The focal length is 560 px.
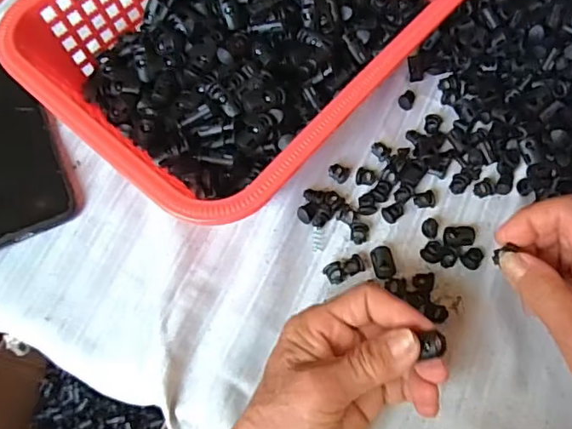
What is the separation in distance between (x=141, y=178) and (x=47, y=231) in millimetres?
114

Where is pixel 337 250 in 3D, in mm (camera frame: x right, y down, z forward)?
(35, 24, 375)

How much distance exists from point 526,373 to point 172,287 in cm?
22.4

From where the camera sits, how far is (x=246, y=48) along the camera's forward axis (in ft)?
1.238

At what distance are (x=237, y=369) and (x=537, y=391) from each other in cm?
17.9

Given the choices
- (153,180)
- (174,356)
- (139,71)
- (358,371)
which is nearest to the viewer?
(358,371)

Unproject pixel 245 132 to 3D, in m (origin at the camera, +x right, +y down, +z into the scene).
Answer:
(-0.025, -0.052, 0.350)

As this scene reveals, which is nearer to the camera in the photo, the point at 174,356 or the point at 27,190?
the point at 174,356

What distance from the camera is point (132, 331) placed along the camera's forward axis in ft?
1.179

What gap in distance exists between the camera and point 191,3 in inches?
16.17

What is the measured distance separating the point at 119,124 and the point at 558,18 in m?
0.316

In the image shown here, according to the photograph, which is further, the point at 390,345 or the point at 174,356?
the point at 174,356

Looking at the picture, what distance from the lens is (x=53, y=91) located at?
1.114 feet

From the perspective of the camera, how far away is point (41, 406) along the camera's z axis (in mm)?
791

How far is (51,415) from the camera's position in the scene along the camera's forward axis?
2.579ft

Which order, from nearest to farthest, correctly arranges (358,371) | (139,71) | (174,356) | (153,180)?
(358,371), (153,180), (174,356), (139,71)

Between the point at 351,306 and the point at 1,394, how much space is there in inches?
23.76

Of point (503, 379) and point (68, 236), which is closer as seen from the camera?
point (503, 379)

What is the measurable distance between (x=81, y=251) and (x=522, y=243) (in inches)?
11.00

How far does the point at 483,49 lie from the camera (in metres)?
0.394

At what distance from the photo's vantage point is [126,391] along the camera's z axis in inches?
13.76

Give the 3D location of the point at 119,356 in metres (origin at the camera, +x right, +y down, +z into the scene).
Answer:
(-0.101, 0.086, 0.356)

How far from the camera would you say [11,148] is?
0.401 metres
